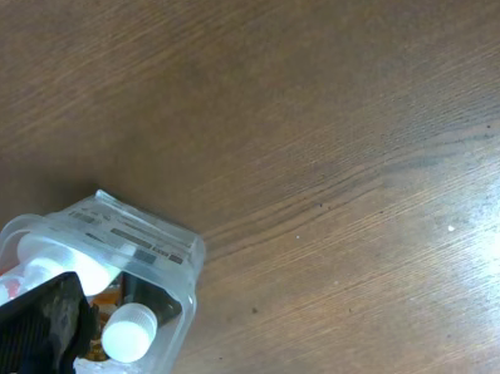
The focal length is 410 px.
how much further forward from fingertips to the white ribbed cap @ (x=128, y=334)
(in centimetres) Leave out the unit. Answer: 11.4
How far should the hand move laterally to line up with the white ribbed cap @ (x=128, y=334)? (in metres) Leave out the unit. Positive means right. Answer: -0.098
